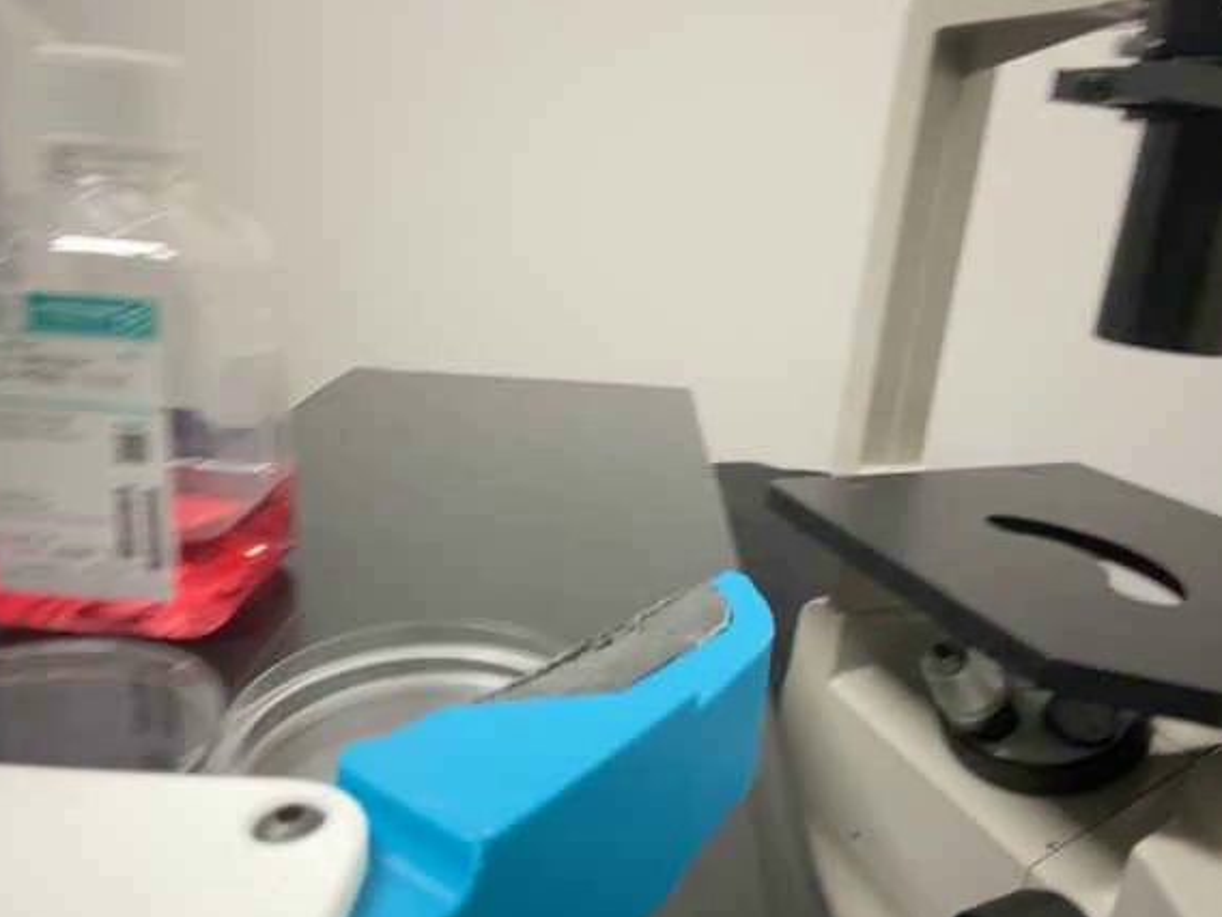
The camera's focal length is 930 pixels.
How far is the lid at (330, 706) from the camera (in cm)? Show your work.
True size ≈ 8.7 cm
Edges: (216, 769), (486, 622)
Size in the image = √((486 − 216)² + (769 − 622)²) = 307 px
Distance from the camera = focal length × true size / size in the image = 930 × 8.7 / 307 = 26.4 cm
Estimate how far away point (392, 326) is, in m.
1.132
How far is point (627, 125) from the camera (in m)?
1.050
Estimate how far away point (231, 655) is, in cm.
28.6
